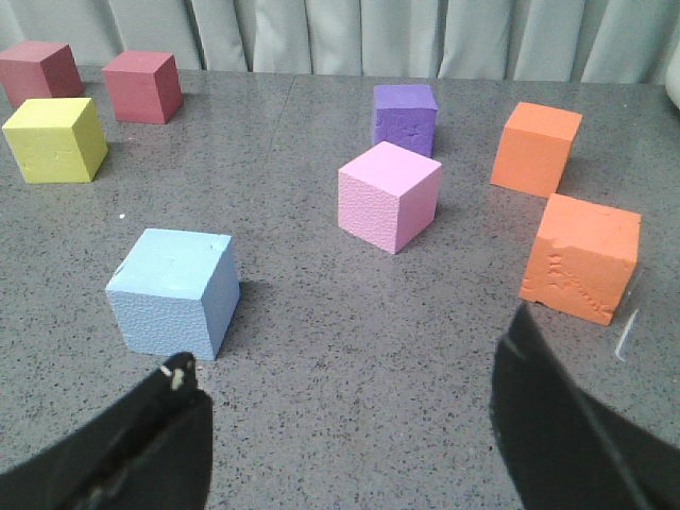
(1) For alignment with the purple cube at (405, 108), how should the TCP move across and up or down in its own frame in m?
Solution: 0.061 m to the right, 0.014 m up.
(2) Ignoring left-right and up-down, how far ahead of the fingers along the gripper's axis is the purple cube at (405, 108) in m?
Solution: 0.426 m.
